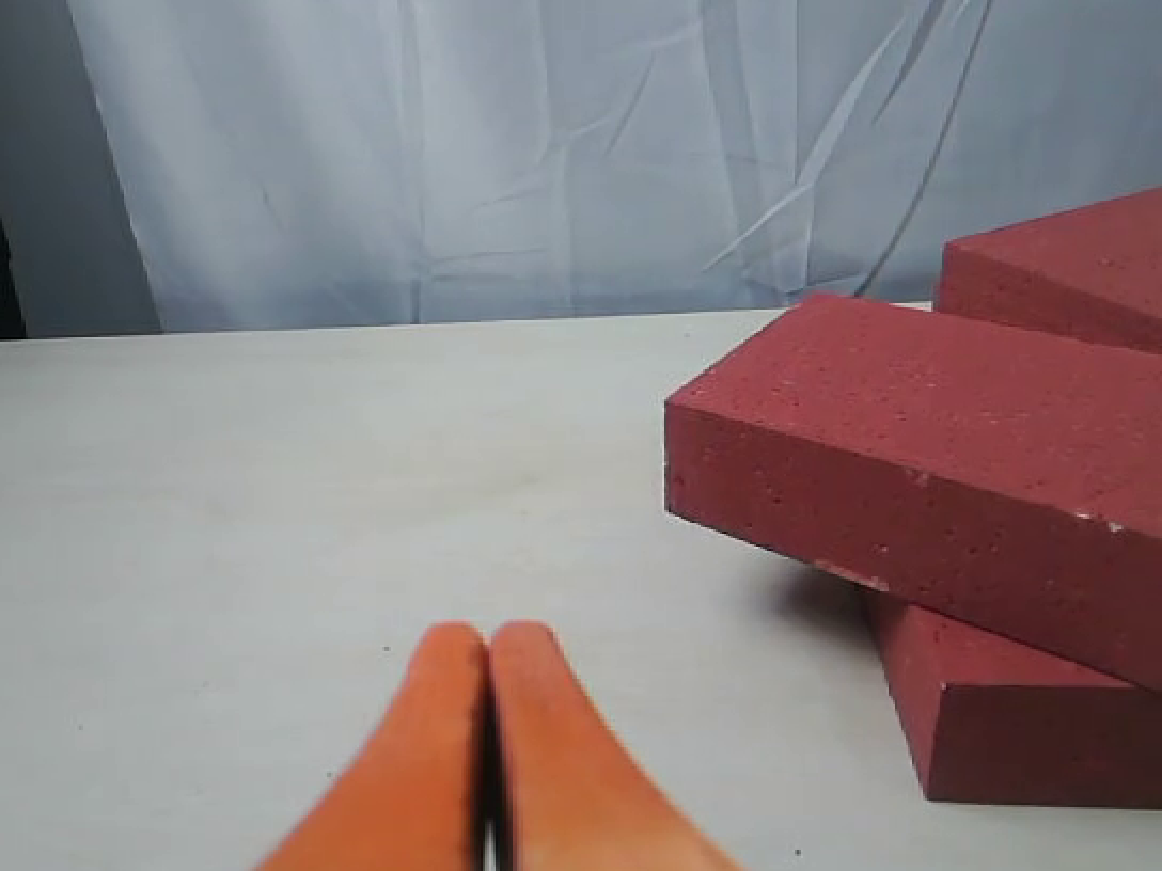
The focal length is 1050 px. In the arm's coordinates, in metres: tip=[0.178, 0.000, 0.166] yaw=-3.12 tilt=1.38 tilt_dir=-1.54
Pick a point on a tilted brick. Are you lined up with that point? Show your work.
Tilted brick: at (949, 462)
Spot straight below the gripper: below the image
Offset right in the image ≈ 0.134 m
Offset up in the image ≈ 0.173 m
Image right, in the arm's axes = (cos(yaw), sin(yaw)) = (cos(-3.12), sin(-3.12)) = (-1.000, -0.022)
Image up, in the arm's axes = (-sin(yaw), cos(yaw)) = (0.022, -1.000)
Move = offset right × image right + offset up × image up = 0.134 × (-1.000, -0.022) + 0.173 × (0.022, -1.000) = (-0.130, -0.176) m
Target = tip + move = (0.178, 0.000) + (-0.130, -0.176) = (0.048, -0.176) m
Length of the move = √((-0.130)² + (-0.176)²) = 0.219 m
Lined up (within 0.02 m)? 0.219 ≥ 0.02, so no
